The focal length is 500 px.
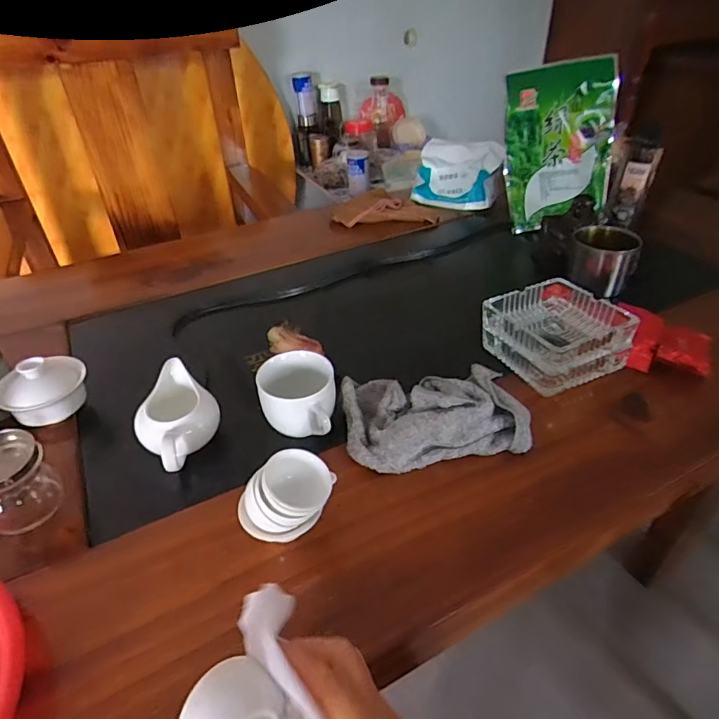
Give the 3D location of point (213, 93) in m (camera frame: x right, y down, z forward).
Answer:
(-0.408, -0.744, 1.385)

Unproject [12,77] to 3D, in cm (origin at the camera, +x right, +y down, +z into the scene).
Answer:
(-91.7, -74.6, 131.1)

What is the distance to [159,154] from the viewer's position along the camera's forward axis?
1545mm

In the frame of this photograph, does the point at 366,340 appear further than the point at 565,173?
No

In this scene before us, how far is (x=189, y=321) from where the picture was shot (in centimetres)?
68.7

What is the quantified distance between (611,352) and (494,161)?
1.722 ft

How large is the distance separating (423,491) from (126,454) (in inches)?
12.47

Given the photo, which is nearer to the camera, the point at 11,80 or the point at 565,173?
the point at 565,173

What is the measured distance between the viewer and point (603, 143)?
2.707 ft

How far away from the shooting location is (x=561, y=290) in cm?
59.9

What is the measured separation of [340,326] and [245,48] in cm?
123.6

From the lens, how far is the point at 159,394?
0.497m

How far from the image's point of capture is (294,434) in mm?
496

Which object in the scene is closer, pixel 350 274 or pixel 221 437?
pixel 221 437

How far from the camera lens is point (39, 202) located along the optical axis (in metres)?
1.453

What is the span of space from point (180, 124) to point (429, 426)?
1.461 m

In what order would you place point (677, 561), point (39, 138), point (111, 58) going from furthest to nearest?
point (39, 138)
point (111, 58)
point (677, 561)

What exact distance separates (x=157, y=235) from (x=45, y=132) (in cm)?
40.9

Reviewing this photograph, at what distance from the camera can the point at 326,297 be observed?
0.740m

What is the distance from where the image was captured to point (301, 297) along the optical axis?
74.1 cm

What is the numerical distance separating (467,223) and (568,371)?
472mm

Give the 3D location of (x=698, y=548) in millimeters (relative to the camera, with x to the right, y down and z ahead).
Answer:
(748, 417, 1095)

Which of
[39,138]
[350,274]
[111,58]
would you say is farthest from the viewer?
[39,138]
